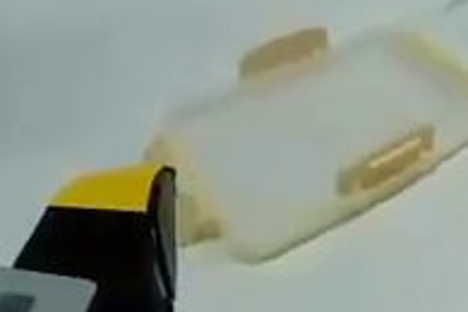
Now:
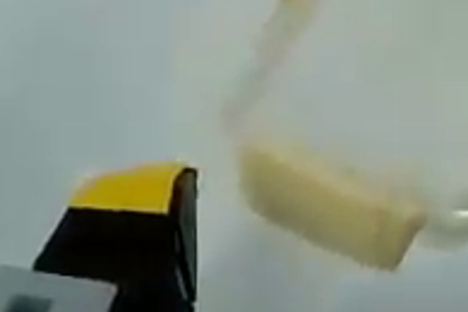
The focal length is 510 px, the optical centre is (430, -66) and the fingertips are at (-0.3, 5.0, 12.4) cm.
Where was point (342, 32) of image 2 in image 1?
[259, 117]
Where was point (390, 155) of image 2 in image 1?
[233, 195]
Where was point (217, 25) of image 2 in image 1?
[195, 75]
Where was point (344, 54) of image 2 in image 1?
[251, 129]
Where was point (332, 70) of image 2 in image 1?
[237, 135]
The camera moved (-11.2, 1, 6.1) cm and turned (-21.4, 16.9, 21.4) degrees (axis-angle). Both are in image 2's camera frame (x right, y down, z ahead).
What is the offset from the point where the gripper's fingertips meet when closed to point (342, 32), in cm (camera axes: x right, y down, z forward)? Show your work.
Match in image 1: (259, 117)
Lens distortion: noticeable, but triangulation still works here
Without the rotation = (259, 117) rotated by (21.4, -16.9, -21.4) degrees = (146, 12)
Parallax in x = 146 - 342 = -196 px
Pixels from centre = 146 - 430 = -284 px
Depth = (focal length * move right - pixels from centre * move ahead) / parallax = (510 * (-11.2) - (-284) * 6.1) / (-196) = (-5712 - (-1732.4)) / (-196) = -3979.6 / (-196) = 20.3 cm
Right of the camera = (x - centre x) * depth / focal length = (342 - 430) * 20.3 / 510 = -3.5 cm
Down from the camera = (y - centre y) * depth / focal length = (32 - (-66)) * 20.3 / 510 = 3.9 cm
From the fingertips = (right, down, depth) - fingertips = (-3.5, 3.9, 20.3) - (-0.3, 5.0, 12.4) = (-3.2, -1.1, 7.9) cm
If I closed now, would that point be between the fingertips? no
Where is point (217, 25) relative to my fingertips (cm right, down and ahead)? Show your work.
Match in image 1: (195, 75)
Lens distortion: noticeable, but triangulation still works here
Without the rotation = (195, 75) rotated by (21.4, -16.9, -21.4) degrees = (51, 6)
Parallax in x = 51 - 217 = -166 px
Pixels from centre = 51 - 430 = -379 px
Depth = (focal length * move right - pixels from centre * move ahead) / parallax = (510 * (-11.2) - (-379) * 6.1) / (-166) = (-5712 - (-2311.9)) / (-166) = -3400.1 / (-166) = 20.5 cm
Right of the camera: about -9.3 cm
Down from the camera: about 3.9 cm
From the fingertips = (right, down, depth) - fingertips = (-9.3, 3.9, 20.5) - (-0.3, 5.0, 12.4) = (-9.0, -1.1, 8.1) cm
If I closed now, would that point be between the fingertips? no
